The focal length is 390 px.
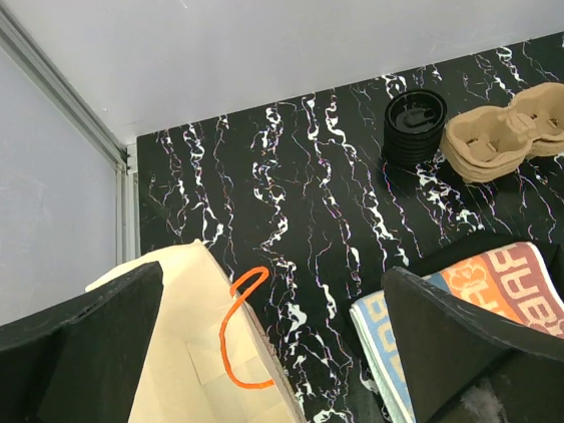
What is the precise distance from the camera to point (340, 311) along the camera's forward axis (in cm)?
56.9

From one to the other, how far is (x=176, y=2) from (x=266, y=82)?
213 millimetres

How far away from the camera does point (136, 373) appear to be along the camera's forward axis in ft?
0.41

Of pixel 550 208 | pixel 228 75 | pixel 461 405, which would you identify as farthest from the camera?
pixel 228 75

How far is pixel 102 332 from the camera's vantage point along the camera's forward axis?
0.327ft

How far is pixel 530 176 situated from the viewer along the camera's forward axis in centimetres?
62.6

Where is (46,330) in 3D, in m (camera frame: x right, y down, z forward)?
(-0.049, 0.025, 0.079)

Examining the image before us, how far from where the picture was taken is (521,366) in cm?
6.5

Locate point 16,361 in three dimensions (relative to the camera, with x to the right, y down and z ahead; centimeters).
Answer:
(-4.7, 2.6, 6.7)

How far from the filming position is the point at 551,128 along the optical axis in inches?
24.37

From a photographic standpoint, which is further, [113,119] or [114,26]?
[113,119]

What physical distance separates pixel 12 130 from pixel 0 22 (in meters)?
0.14

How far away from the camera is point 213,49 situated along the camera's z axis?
635 mm

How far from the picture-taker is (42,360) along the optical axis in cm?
7.4

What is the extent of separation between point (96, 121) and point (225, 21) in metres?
0.30

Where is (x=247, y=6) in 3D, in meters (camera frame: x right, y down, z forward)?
(-0.051, -0.303, 0.583)

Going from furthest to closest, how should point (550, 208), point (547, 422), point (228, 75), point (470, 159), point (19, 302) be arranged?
point (228, 75) > point (550, 208) > point (470, 159) > point (19, 302) > point (547, 422)

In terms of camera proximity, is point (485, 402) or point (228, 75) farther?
point (228, 75)

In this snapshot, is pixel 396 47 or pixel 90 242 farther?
pixel 396 47

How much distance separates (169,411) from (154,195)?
1.324 ft

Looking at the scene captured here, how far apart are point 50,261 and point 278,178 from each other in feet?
1.22

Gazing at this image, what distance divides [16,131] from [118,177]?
25.5cm

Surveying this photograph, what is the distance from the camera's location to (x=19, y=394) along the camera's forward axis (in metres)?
0.07
